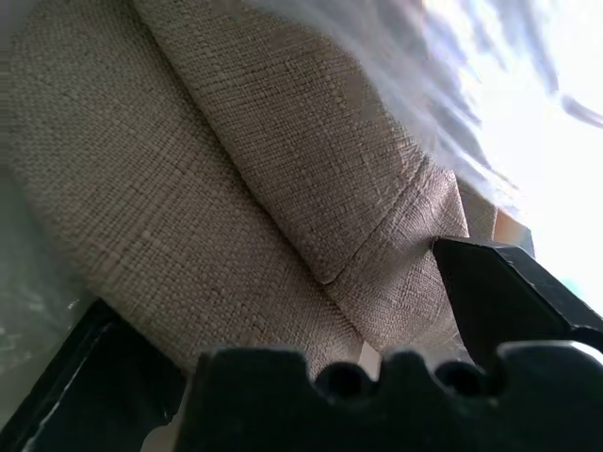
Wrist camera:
[request] camera to the cap at pixel (236, 180) distance pls
Tell me briefly.
[reply] Looks like 7.3 cm.
[request] camera to the surface at (383, 159) distance pls
Tell me briefly.
[reply] The depth is 8.2 cm.
[request] How far does the surface at (201, 340) lie from the point of view of this shot? Tell me briefly.
[reply] I'd say 6.5 cm.
[request] Range to the surface at (220, 219)? Tell me briefly.
[reply] Approximately 7.0 cm.
[request] I want to know how far the surface at (309, 319) is from the camera. Tell me briefly.
[reply] 8.1 cm from the camera.
[request] For the log: distance between the surface at (201, 340) and the cap at pixel (236, 180)? Tell me briefly.
[reply] Best guess: 3.0 cm.
